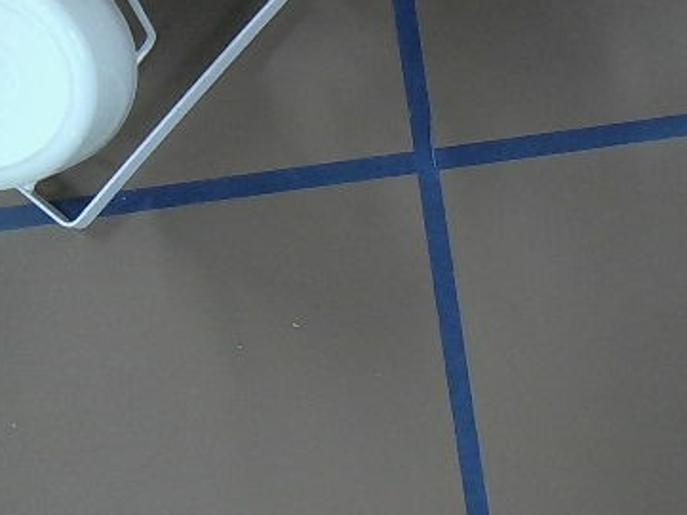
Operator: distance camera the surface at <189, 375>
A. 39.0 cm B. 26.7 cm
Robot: A
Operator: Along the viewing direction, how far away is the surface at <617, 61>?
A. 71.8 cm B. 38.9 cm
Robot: B
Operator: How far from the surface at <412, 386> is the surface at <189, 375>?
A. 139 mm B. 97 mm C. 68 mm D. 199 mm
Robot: B
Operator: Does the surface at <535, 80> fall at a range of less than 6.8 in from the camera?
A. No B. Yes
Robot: A
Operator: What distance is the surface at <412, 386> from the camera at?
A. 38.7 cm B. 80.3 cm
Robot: A
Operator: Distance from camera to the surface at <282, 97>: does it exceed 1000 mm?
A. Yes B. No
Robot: B
